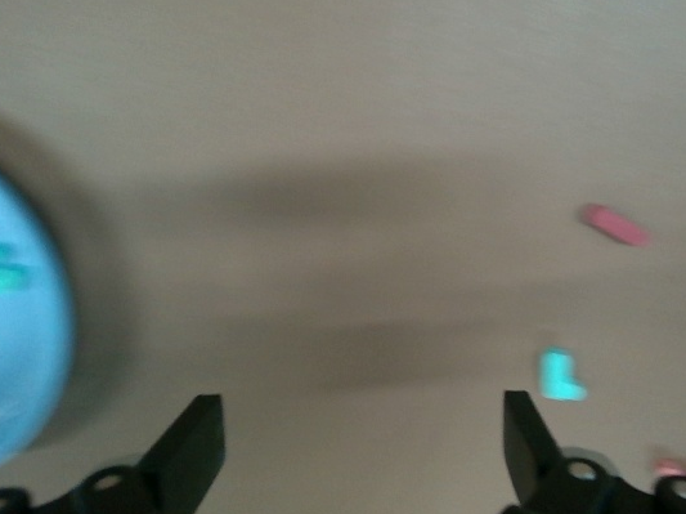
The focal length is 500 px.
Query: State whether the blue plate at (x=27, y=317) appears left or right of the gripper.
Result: left
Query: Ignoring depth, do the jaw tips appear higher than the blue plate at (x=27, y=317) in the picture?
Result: no
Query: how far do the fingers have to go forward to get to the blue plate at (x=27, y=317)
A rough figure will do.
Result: 3 in
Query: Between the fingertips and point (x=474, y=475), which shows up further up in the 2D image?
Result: the fingertips
